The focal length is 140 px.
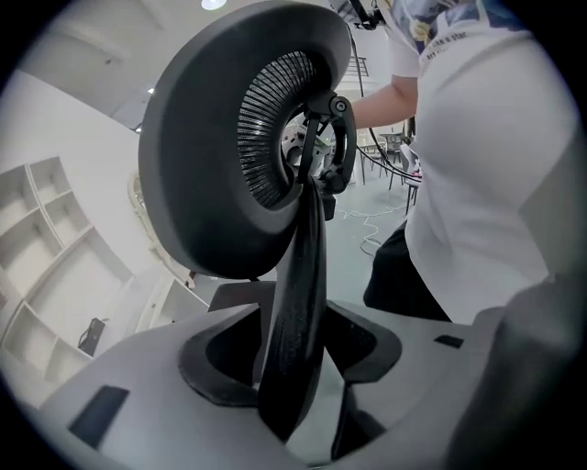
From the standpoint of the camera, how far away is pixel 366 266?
113.2 cm

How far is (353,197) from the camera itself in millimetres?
2164

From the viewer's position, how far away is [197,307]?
3.401ft

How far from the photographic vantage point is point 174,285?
84.6 cm

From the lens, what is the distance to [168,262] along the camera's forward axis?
4.315ft

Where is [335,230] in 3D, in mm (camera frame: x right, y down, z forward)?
(523, -43, 1649)

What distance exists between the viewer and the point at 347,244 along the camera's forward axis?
1407 millimetres

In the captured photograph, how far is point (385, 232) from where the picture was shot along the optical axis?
4.423ft

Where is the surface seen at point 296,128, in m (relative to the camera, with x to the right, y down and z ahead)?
(0.010, -0.250, 0.281)

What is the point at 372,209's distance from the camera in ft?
5.73

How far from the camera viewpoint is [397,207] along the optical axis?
1613 mm

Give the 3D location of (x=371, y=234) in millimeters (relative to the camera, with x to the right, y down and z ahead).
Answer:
(861, 1, 1400)
